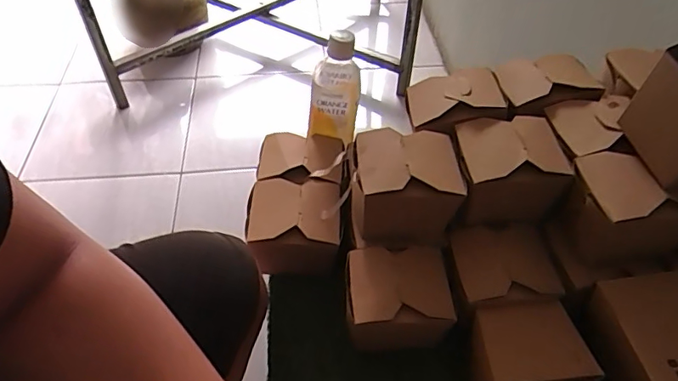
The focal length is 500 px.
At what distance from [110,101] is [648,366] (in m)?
1.457

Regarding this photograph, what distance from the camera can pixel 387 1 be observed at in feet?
6.876

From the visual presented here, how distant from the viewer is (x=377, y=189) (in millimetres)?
460

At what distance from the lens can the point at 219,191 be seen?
129.8 cm

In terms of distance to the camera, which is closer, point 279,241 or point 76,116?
point 279,241

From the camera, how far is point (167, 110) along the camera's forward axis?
1.633 meters

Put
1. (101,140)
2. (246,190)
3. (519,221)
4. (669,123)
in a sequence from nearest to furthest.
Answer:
(669,123)
(519,221)
(246,190)
(101,140)

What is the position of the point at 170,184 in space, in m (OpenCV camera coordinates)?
(-0.434, -0.014, 1.297)

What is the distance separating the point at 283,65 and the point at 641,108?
1351 mm

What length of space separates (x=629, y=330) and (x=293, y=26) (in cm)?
140.8

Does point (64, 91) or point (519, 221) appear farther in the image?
point (64, 91)

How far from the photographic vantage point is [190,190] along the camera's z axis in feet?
4.260

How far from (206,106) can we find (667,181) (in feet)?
4.323

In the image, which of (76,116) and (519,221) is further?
(76,116)

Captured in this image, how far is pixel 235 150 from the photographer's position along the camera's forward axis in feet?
4.542

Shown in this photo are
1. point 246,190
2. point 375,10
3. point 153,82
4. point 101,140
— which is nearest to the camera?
point 246,190

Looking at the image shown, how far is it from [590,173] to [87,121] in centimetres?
139.7

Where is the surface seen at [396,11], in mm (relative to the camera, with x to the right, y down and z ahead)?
(236, -736, 2076)

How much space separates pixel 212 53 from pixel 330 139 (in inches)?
50.08

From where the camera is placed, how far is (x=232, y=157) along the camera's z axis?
1.342 metres

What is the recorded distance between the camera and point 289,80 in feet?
5.522

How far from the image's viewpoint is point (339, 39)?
572 mm

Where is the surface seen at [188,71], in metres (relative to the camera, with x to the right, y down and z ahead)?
(-0.467, -0.367, 1.562)
